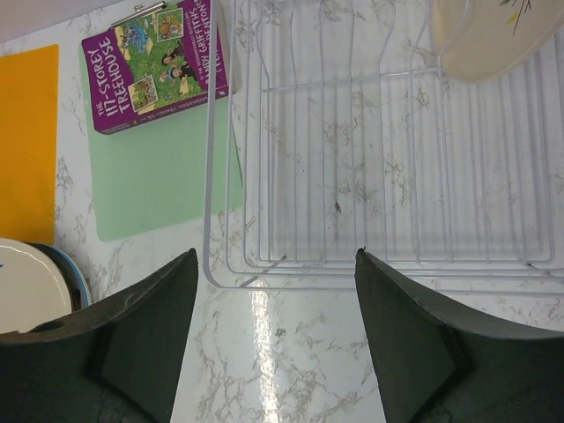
how far ahead of the gripper tips is the rack seen at x=381, y=154 along its axis
Report lengths in centimeters. A rough figure will do. Reply in plain English. Answer: Around 20 centimeters to go.
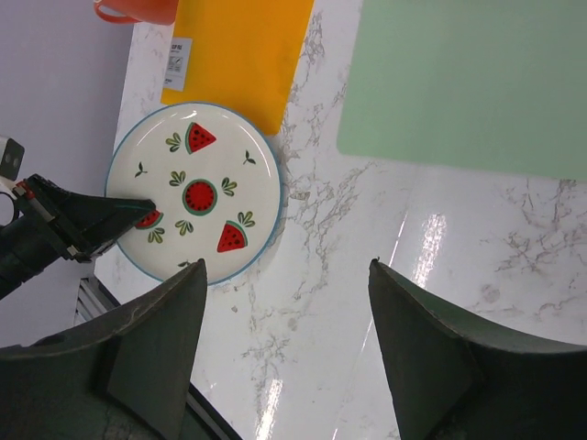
how far ahead of the gripper tips is the cream plate seen at x=193, y=158 along its axis
Report lengths in centimeters. A rough figure will do. Reply in plain English. Answer: Around 25 centimeters to go.
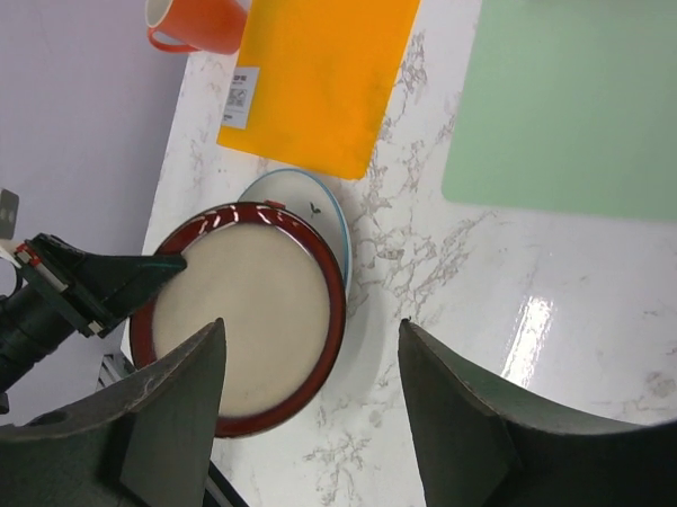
how far ahead of the gripper tips is the maroon-rimmed cream plate seen at x=215, y=219 along its axis
Report lengths in centimeters. A rough figure will do. Reply in plain English. Answer: Around 22 centimeters to go.
